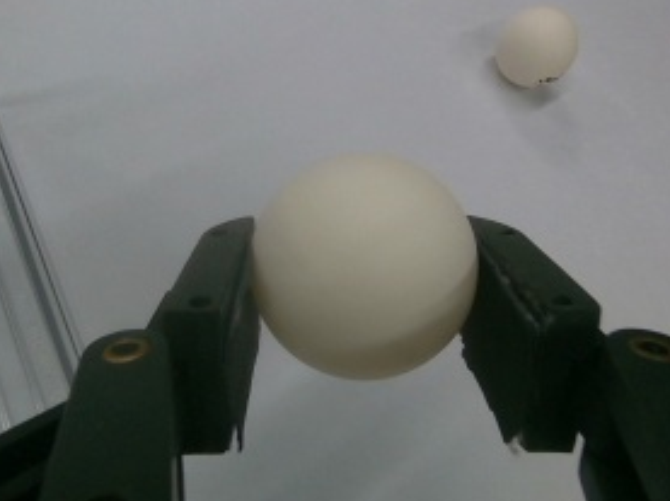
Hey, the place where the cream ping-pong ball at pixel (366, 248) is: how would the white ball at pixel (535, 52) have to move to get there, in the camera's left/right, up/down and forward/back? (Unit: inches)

left: 4 inches, down: 4 inches, back: 7 inches

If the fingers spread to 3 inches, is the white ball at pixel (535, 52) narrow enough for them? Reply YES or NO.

YES

